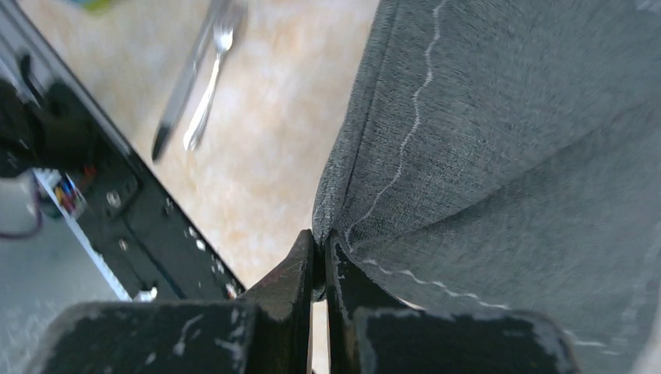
dist point <327, 140> to point <160, 262>? Report lengths in centimetres. A rough figure will do. Reply in plain English.
Looks like 24 cm.
Ranking point <580, 84> and point <160, 262> by distance from the camera, which comes out farther? Reply in plain English.
Point <160, 262> is further away.
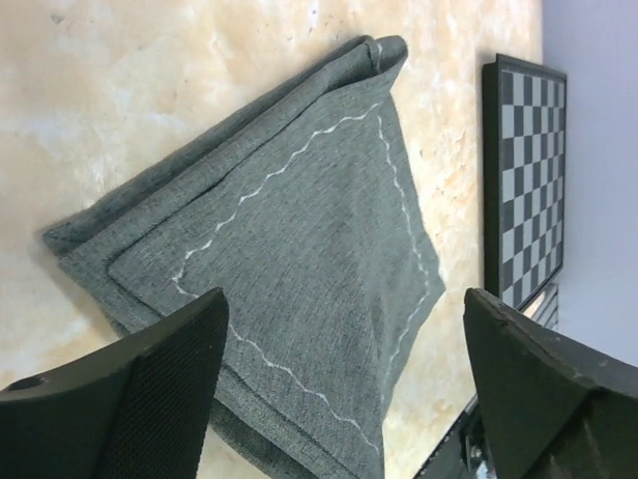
dist point <65, 43> to point <493, 354>? Report lengths in centimetres. A rough figure will do. Reply in plain English.
Looks like 19 cm.
Ranking point <65, 43> and point <493, 354> by distance from the camera, which comes out farther? Reply in plain English.
Point <65, 43> is further away.
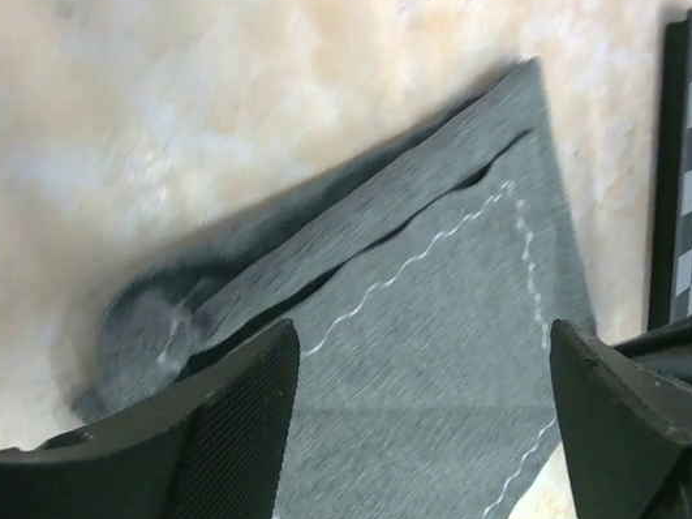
dist point <373, 84> to point <518, 258>? Report lengths in centimetres. A rough figure will do. Reply in plain English.
Looks like 13 cm.
Ranking point <232, 471> and point <373, 84> by distance from the camera, which comes out farther? Reply in plain English.
Point <373, 84> is further away.
